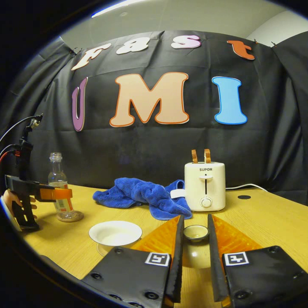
1. Compute the depth of the spot at (x=268, y=99) in camera coordinates.
1) 484 millimetres
2) 1012 millimetres
1)
2. depth from camera for the spot at (x=139, y=97)
1) 364 millimetres
2) 641 millimetres
2)
3. From where this photo was taken, how far away is the white toaster at (x=204, y=186)?
1) 378 millimetres
2) 186 millimetres
1)
4. The teacup lid at (x=196, y=233) — depth?
1) 108 millimetres
2) 54 millimetres
1)
5. I need the actual distance from the teacup lid at (x=196, y=233) to the blue towel at (x=146, y=194), not the on-screen one.
1) 480 millimetres
2) 342 millimetres
2)
6. Distance of the spot at (x=257, y=236) from the lens?
1) 582 millimetres
2) 394 millimetres
3) 266 millimetres
4) 180 millimetres
4)
